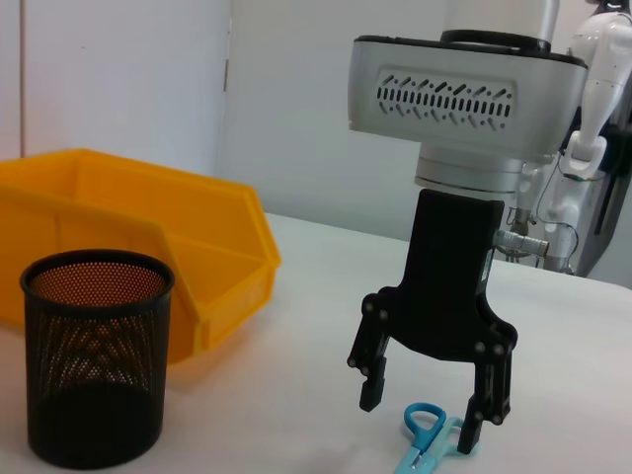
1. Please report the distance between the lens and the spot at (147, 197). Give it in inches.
21.3 inches
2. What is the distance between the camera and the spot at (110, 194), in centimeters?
55.5 centimeters
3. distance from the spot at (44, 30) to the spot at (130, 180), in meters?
0.139 meters
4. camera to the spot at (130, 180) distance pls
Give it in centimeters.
54.4 centimeters
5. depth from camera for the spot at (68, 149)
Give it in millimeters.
567 millimeters
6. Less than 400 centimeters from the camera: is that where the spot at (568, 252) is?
yep
